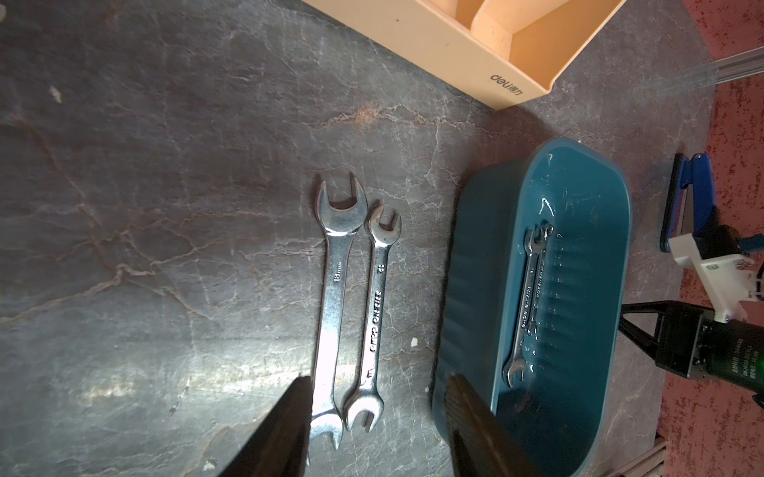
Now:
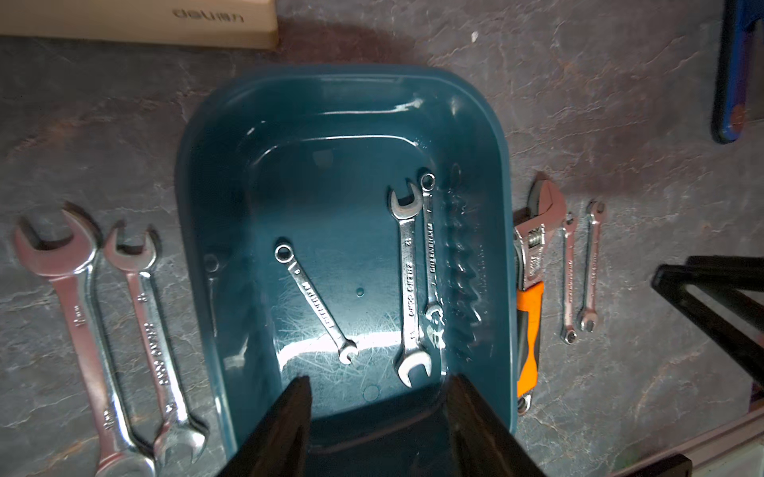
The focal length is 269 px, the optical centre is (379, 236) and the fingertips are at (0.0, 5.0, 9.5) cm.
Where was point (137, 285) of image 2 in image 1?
[379, 256]
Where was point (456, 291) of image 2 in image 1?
[551, 314]
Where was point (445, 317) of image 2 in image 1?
[537, 334]
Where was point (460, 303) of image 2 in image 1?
[556, 324]
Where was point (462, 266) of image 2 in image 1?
[559, 296]
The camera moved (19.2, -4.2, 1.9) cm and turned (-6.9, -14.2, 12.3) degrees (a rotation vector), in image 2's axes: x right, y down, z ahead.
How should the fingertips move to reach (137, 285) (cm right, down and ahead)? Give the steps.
Match in image 1: (379, 256)
Lens distortion: small
Without the rotation = (379, 256) rotated by (6.9, 14.2, -12.3) degrees = (447, 216)
Disparity in x = 447 - 137 = 310 px
Pixels from centre = 447 - 379 = 68 px
Depth = (focal length * move right - pixels from centre * move ahead) / disparity = (269 * 19.2 - 68 * 1.9) / 310 = (5164.8 - 129.2) / 310 = 5035.6 / 310 = 16.2 cm
Right of the camera ~ -14.6 cm
Down from the camera ~ 2.8 cm
From the fingertips = (right, down, depth) - fingertips = (-14.6, 2.8, 16.2) - (0.0, 5.0, 9.5) = (-14.6, -2.2, 6.7) cm
Between the fingers? no
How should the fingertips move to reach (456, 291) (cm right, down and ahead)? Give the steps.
Match in image 1: (551, 314)
Lens distortion: small
Without the rotation = (551, 314) rotated by (6.9, 14.2, -12.3) degrees = (672, 240)
Disparity in x = 672 - 456 = 216 px
Pixels from centre = 672 - 379 = 293 px
Depth = (focal length * move right - pixels from centre * move ahead) / disparity = (269 * 19.2 - 293 * 1.9) / 216 = (5164.8 - 556.7) / 216 = 4608.1 / 216 = 21.3 cm
Right of the camera ~ 6.1 cm
Down from the camera ~ 4.1 cm
From the fingertips = (right, down, depth) - fingertips = (6.1, 4.1, 21.3) - (0.0, 5.0, 9.5) = (6.1, -0.9, 11.8) cm
Between the fingers? no
